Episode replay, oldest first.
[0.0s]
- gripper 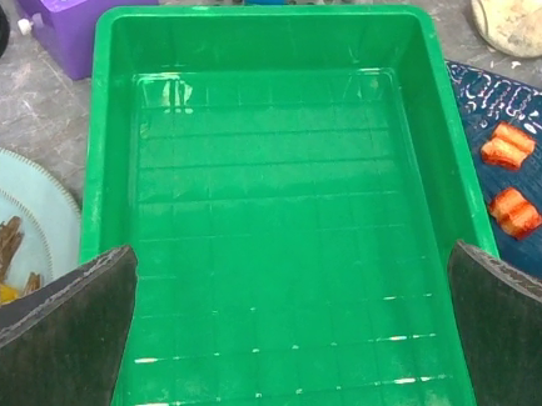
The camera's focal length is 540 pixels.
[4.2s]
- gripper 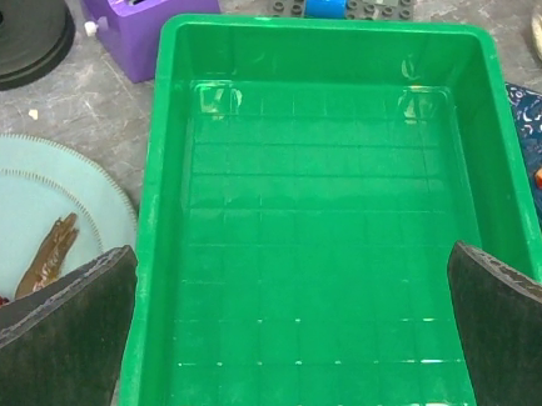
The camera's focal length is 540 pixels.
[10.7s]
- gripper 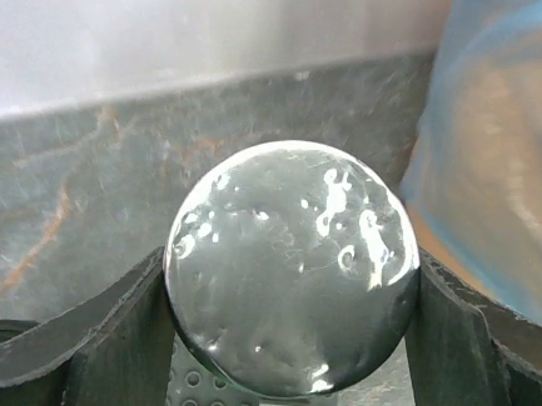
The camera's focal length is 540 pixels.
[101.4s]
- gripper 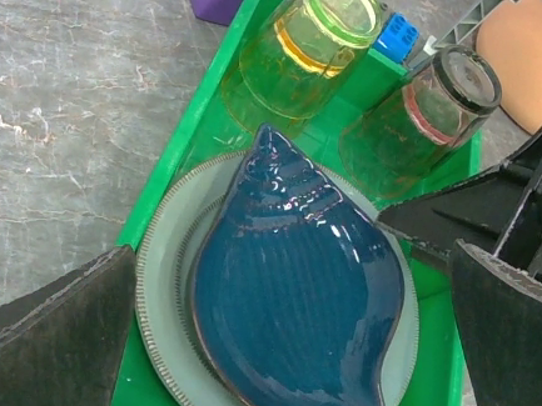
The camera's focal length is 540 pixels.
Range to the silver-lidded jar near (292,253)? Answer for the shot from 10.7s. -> 11.5cm
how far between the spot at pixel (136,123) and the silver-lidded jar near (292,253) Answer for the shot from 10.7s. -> 28.7cm
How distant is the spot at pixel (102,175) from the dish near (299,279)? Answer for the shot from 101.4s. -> 15.3cm
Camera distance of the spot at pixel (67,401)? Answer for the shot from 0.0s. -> 10.6cm
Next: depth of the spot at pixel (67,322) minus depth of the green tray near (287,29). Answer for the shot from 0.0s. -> -29.9cm
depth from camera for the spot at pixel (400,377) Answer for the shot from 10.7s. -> 33.8cm
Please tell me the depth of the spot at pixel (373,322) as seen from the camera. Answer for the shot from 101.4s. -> 37.5cm
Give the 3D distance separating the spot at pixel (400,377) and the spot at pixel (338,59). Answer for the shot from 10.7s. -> 22.7cm
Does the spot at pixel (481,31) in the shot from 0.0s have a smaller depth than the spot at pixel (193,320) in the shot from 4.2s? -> no
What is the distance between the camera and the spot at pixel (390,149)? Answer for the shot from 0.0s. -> 41.7cm
